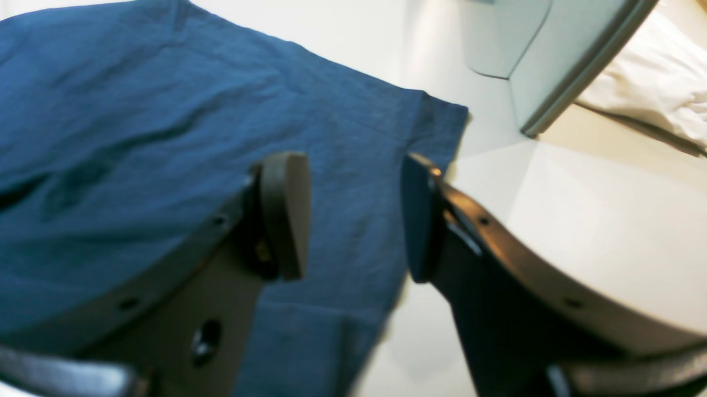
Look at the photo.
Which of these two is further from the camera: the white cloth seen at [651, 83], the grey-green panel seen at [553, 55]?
white cloth
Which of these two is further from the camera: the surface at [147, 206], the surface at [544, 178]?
surface at [544, 178]
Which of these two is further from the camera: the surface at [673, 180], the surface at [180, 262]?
surface at [673, 180]
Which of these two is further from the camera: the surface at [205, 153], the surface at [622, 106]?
surface at [622, 106]
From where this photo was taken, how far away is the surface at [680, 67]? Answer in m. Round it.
0.44
